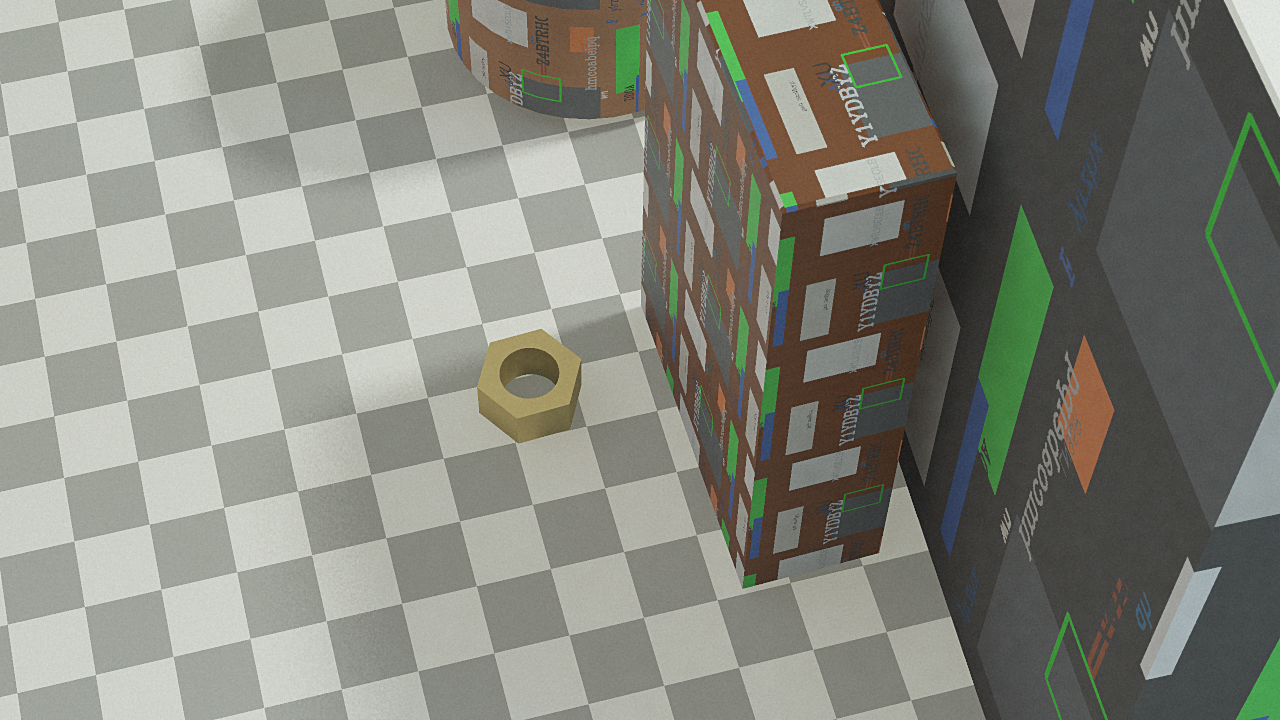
Input: What is the depth separation between the spot at pixel column 1061, row 465 and the nut at column 525, row 361, the farther of the two? Report lengths in cm. Digits only.
Output: 15.4
Input: camera to the box at column 789, row 263 distance pls
Report lengths in cm. Digits only.
Output: 50.5
Input: For this image, is the camera closer to the spot at pixel column 1247, row 460 or not, when compared with the spot at pixel column 632, row 92?
Output: yes
Input: Is it the spot at pixel column 717, row 567 or the spot at pixel column 1140, row 349 that's closer to the camera?
Output: spot at pixel column 1140, row 349
